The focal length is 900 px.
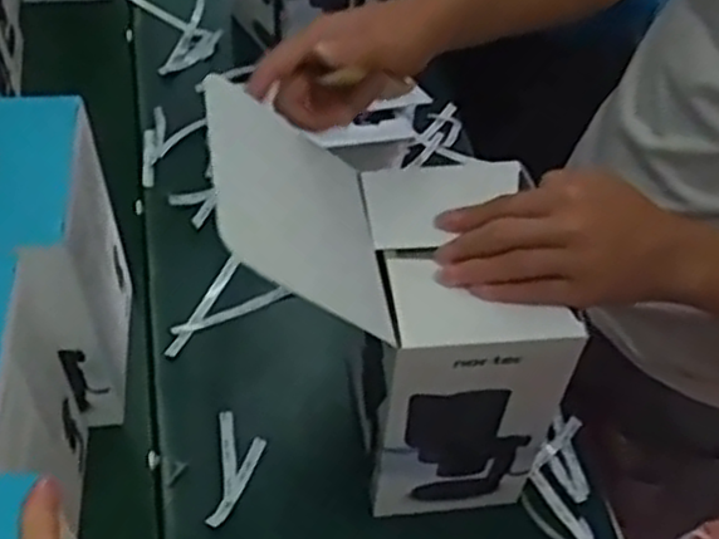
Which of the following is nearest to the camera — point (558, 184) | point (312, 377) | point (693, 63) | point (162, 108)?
point (558, 184)

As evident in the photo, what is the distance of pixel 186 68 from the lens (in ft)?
3.43

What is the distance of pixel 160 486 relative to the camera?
2.366 ft

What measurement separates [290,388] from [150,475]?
0.14 meters

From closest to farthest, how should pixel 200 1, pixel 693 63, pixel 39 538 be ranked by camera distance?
pixel 39 538 < pixel 693 63 < pixel 200 1

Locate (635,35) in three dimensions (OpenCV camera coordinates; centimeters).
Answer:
(32.4, -27.5, 108.1)

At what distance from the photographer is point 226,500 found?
0.70 m

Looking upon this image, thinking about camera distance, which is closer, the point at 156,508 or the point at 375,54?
the point at 375,54

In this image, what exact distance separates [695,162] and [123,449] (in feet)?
1.62

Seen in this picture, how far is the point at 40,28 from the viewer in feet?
3.64

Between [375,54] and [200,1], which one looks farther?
[200,1]

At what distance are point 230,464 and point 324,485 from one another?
0.08m

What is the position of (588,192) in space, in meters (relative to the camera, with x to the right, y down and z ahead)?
(0.135, -0.045, 0.541)

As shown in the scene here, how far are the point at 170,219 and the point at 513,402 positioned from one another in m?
0.42

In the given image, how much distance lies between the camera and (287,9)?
96.9cm

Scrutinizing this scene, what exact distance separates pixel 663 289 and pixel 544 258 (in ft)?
0.25

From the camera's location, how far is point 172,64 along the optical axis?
1041 millimetres

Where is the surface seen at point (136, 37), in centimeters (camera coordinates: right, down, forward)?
(-26.8, -27.9, 107.5)

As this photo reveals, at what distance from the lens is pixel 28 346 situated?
23.66 inches

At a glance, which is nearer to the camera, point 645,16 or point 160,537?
point 160,537

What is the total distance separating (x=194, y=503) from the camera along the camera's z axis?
704 mm

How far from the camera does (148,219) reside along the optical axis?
2.931ft

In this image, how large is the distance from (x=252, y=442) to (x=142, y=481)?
94mm
